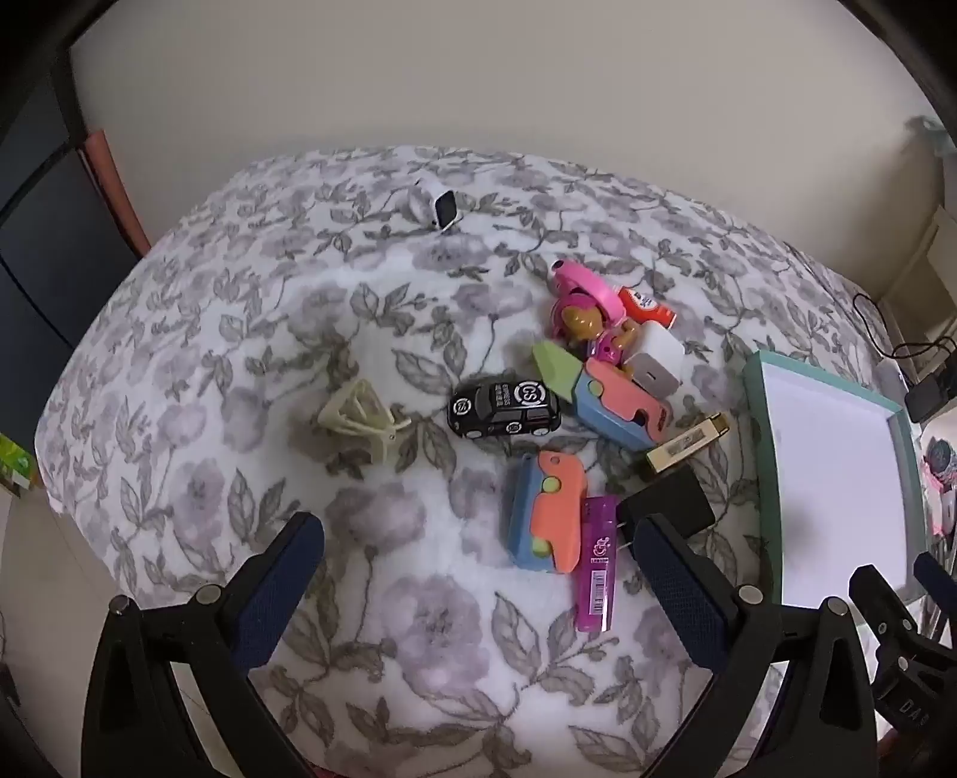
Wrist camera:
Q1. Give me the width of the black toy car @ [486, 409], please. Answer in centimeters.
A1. Best guess: 3.4 centimeters.

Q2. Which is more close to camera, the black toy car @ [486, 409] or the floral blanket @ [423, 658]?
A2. The floral blanket, it seems.

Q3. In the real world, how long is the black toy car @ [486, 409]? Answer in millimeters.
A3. It's 71 millimeters long.

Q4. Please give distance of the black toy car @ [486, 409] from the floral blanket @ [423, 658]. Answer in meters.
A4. About 0.156 meters, straight-line.

